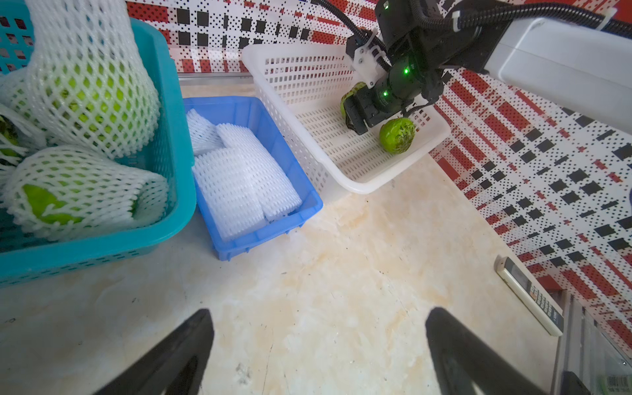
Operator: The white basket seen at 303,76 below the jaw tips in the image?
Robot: No.
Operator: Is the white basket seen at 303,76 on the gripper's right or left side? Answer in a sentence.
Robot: I'm going with left.
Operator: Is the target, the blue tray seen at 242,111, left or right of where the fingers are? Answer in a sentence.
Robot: I'd say left.
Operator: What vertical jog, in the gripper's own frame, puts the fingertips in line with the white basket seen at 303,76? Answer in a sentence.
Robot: Move the gripper 86 mm up.
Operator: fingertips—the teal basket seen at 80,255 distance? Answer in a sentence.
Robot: The teal basket seen at 80,255 is 148 mm away.
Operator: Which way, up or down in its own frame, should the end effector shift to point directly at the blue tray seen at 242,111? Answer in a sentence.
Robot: Shift up.
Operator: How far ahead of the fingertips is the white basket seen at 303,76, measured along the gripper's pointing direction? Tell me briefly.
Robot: 404 mm from the fingertips.
